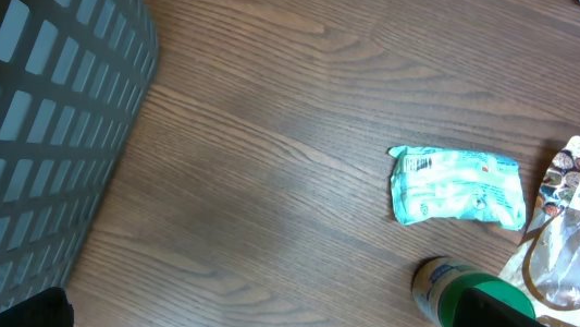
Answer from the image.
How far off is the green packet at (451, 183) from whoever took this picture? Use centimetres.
about 33.9 centimetres
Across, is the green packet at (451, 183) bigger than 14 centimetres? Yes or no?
no
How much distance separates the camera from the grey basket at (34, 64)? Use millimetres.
about 171 millimetres
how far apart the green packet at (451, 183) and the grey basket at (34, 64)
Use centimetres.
about 35.0 centimetres
